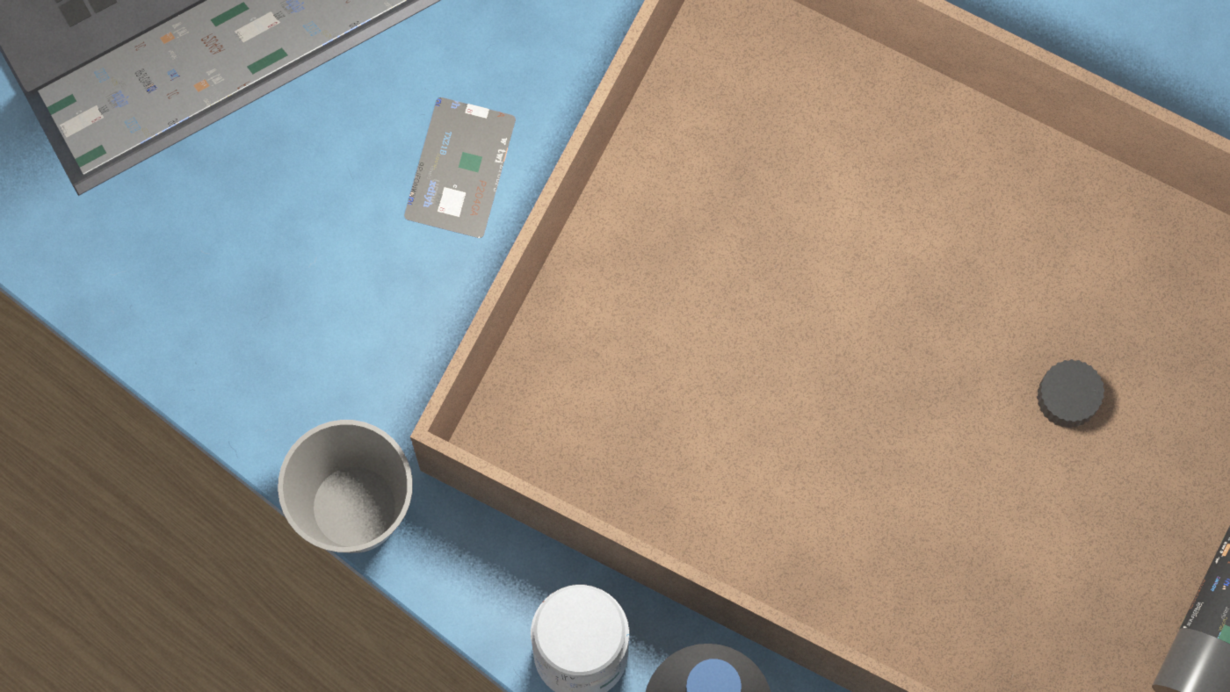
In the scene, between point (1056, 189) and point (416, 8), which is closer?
point (416, 8)

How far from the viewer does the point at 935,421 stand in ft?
7.502

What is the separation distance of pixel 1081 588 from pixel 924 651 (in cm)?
10.8

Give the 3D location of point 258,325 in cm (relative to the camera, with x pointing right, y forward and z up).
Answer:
(-23.2, 230.2, 1.3)

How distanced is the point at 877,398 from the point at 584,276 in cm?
20.6

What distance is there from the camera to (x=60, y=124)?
223.3 centimetres

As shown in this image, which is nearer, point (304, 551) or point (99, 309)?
point (99, 309)

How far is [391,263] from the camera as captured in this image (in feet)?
7.581

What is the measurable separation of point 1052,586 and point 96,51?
714 mm

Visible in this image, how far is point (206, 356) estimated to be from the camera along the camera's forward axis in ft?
7.538

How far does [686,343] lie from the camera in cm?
229.7

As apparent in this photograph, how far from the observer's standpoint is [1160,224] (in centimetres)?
231.4

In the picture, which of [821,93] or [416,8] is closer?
[416,8]

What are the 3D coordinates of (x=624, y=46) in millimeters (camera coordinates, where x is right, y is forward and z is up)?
(6, 2217, 188)

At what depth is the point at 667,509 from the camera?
7.461ft

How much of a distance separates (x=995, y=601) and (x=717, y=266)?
28.2 centimetres

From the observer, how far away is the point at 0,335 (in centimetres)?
326.1
